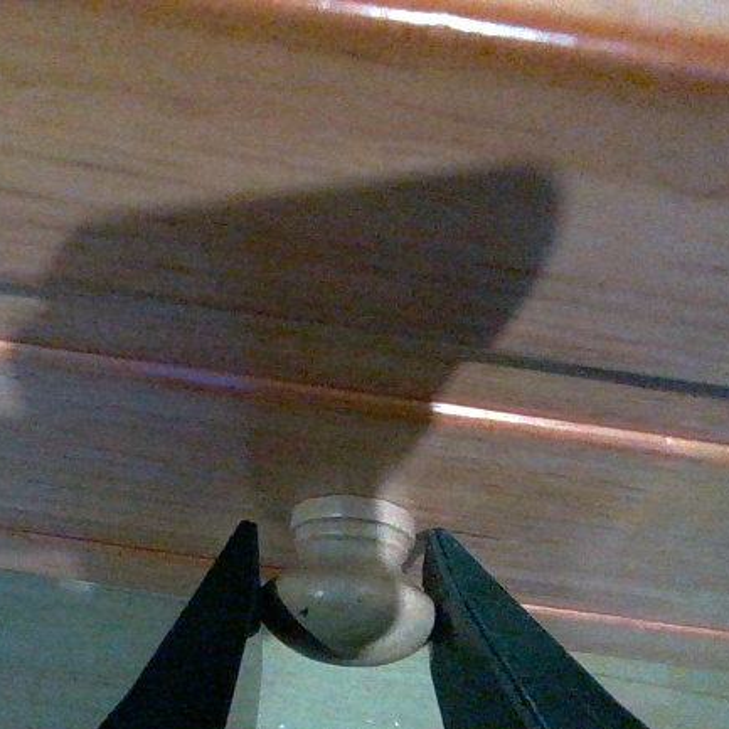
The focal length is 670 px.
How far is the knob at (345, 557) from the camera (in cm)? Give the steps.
Physical span ≈ 2.3 cm
Edge pixels: (333, 495), (368, 666)
Span in the image = √((368 - 333)² + (666 - 495)²) = 175 px
Distance = focal length × physical span / span in the image = 670 × 2.3 / 175 = 8.8 cm
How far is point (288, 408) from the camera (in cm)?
7.5
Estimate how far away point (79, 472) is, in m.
0.095
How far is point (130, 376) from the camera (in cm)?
7.3
